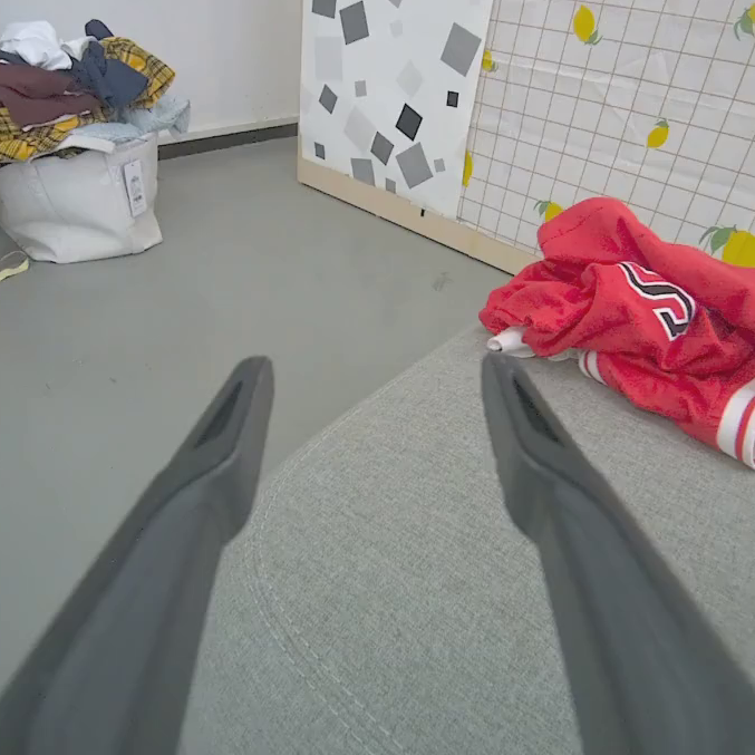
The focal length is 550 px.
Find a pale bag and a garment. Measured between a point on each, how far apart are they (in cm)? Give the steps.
Pale bag: pixel (63, 201), depth ≈ 111.0 cm
Garment: pixel (13, 87), depth ≈ 96.1 cm
Offset in the image plane ≈ 16.9 cm
Depth offset = 111.0 - 96.1 = 14.9 cm
Straight-line distance = √(offset in the image plane² + depth offset²) = √(16.9² + 14.9²) = 22.5 cm
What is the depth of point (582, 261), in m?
0.363
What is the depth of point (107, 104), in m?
1.071
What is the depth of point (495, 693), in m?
0.199
